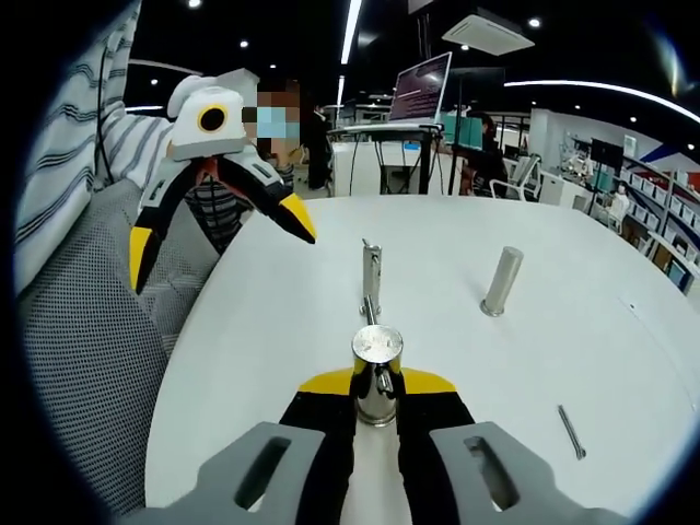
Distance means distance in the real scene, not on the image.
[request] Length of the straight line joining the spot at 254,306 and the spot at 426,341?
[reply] About 157 millimeters apart.
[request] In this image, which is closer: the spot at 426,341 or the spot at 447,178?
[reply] Pretty sure it's the spot at 426,341.
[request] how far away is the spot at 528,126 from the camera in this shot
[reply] It's about 3740 millimeters away.
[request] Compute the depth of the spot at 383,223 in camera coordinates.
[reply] The spot at 383,223 sits about 373 millimeters away.
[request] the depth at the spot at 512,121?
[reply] It's about 3965 millimeters away.
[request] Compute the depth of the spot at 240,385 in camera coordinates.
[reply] Close to 130 millimeters.
